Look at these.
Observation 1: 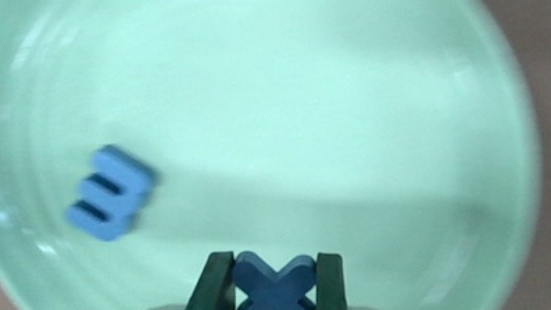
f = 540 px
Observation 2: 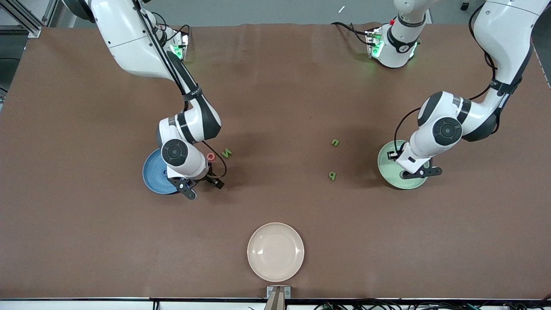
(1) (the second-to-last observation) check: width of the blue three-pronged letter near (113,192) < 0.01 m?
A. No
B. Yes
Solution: A
